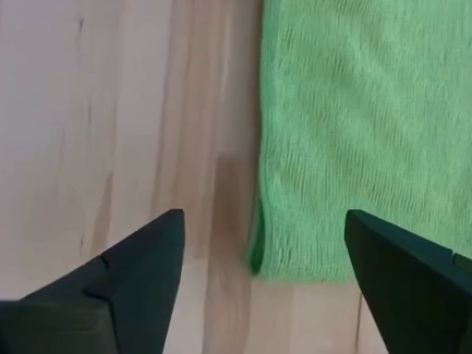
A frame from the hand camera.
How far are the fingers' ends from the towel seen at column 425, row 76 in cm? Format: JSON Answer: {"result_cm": 13.6}
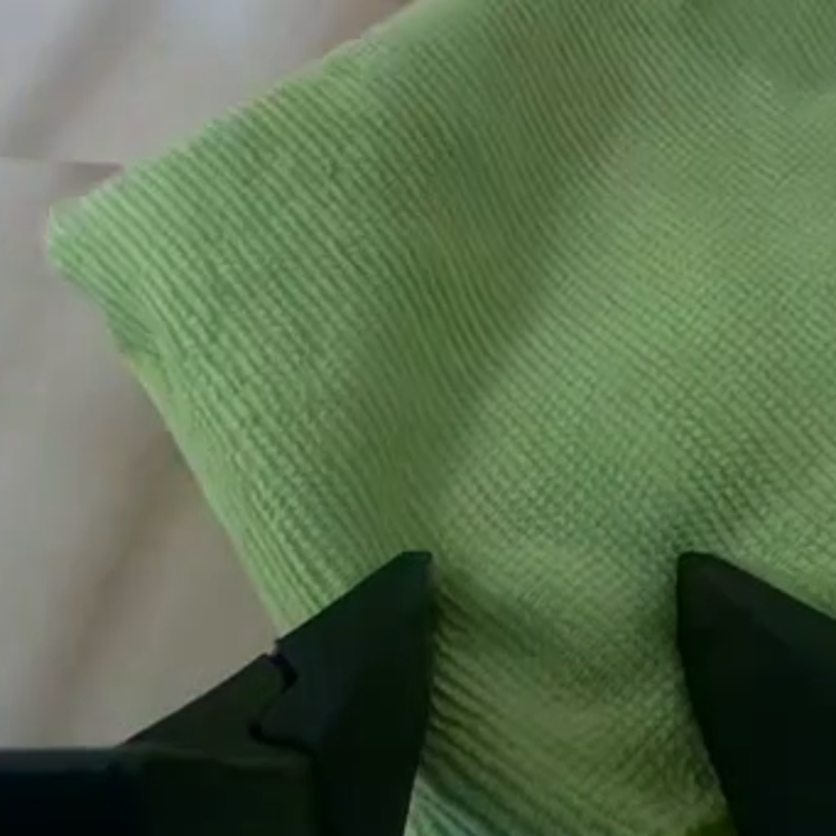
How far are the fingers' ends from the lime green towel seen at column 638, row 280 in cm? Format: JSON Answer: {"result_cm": 5.1}
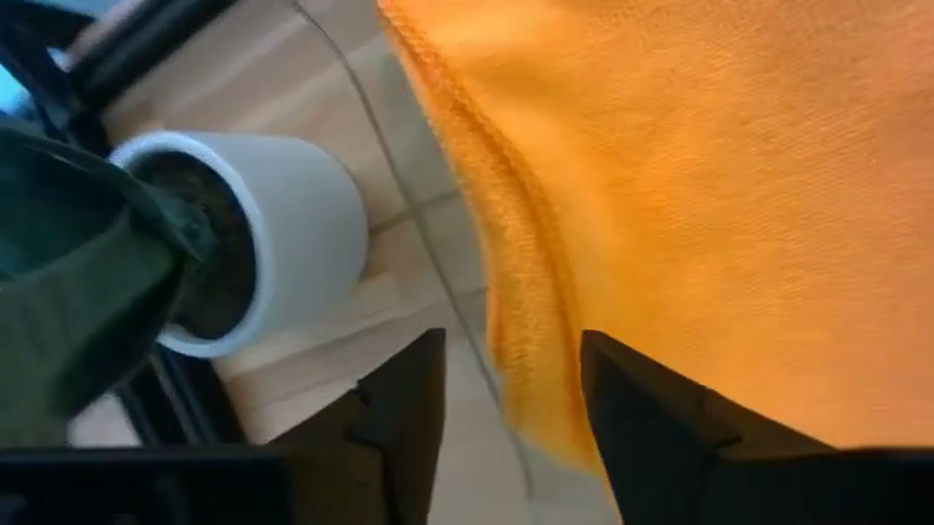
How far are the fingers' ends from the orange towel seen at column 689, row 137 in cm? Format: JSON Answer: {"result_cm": 11.0}
